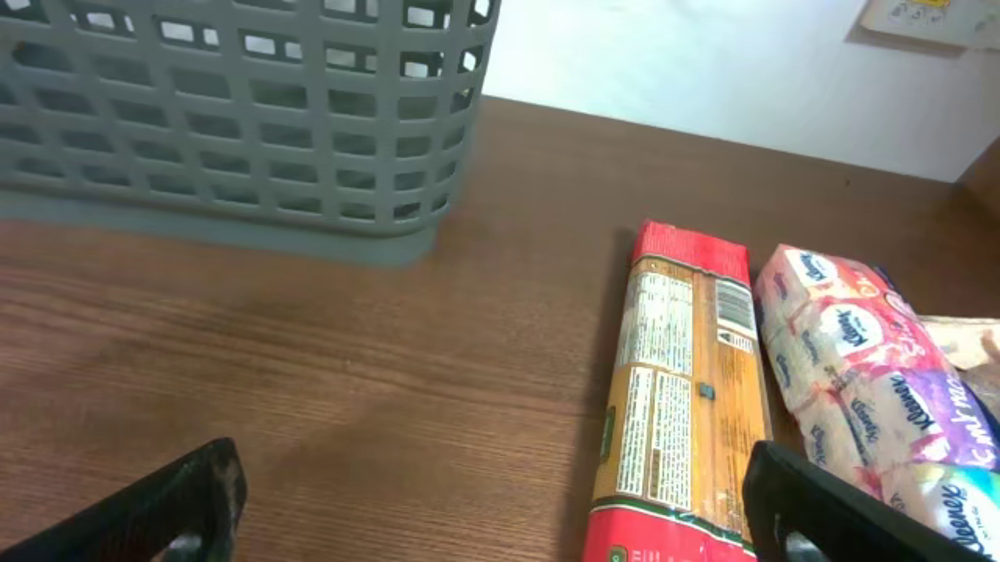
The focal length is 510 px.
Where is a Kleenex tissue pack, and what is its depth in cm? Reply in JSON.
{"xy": [880, 403], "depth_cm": 24.7}
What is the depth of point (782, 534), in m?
0.08
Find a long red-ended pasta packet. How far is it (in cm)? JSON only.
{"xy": [685, 422], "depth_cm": 24.9}
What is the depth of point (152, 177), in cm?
28.6
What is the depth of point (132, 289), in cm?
29.7
